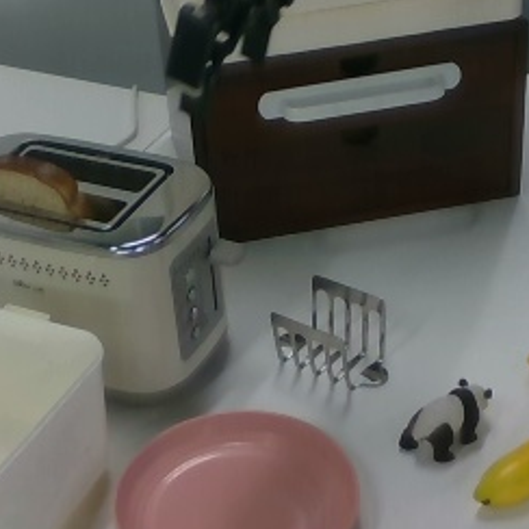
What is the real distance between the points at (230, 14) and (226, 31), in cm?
2.1
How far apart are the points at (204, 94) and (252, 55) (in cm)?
9.6
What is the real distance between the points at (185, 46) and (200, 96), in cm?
5.8
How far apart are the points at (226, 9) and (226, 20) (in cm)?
1.0
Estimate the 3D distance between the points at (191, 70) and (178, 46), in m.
0.023
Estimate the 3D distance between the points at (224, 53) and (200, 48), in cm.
3.4
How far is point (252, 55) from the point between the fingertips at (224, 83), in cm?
4.3
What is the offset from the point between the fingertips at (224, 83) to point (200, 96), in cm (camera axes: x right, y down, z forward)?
-1.8, 1.4, -5.1
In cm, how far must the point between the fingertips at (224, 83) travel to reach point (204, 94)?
5.6
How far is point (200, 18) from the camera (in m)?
0.929
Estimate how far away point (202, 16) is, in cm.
93.0
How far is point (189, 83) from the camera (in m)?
0.957
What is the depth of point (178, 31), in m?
0.941
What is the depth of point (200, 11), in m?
0.933
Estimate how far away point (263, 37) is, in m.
1.053
